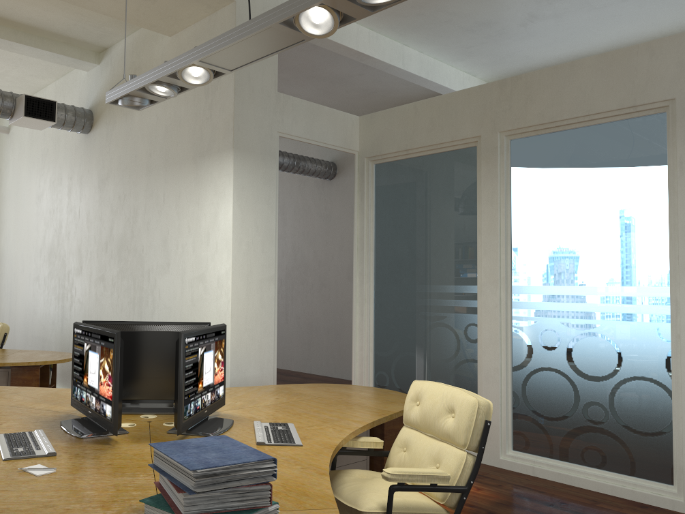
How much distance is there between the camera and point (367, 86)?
8.90 metres

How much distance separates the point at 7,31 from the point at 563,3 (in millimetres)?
5938

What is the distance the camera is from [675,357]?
191 inches

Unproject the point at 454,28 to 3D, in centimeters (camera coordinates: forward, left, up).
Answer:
(710, -122, 254)

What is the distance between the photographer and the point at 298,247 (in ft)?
37.1

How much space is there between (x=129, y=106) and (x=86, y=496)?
10.5 feet

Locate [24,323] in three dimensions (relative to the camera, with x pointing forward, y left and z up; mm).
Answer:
(8399, 4736, -1007)

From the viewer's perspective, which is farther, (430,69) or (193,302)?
(430,69)

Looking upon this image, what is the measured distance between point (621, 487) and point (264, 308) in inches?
122

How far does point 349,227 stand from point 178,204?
497 centimetres

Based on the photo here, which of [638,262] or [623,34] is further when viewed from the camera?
[623,34]

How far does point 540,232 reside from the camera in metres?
5.56

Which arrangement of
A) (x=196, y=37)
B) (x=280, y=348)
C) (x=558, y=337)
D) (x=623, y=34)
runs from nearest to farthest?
1. (x=558, y=337)
2. (x=196, y=37)
3. (x=623, y=34)
4. (x=280, y=348)

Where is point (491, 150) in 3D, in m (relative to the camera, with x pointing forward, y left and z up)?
(5.79, -1.31, 0.96)

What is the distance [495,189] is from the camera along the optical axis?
226 inches

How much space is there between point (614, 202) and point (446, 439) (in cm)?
287

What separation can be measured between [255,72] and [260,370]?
9.11 feet

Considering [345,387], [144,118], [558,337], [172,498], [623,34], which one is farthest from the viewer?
[623,34]

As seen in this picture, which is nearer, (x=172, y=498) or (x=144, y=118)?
(x=172, y=498)

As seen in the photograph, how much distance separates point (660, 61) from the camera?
16.4 feet

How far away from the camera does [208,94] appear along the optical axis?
565cm

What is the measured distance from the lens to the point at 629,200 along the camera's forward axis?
5153mm

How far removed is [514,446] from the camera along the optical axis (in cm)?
561
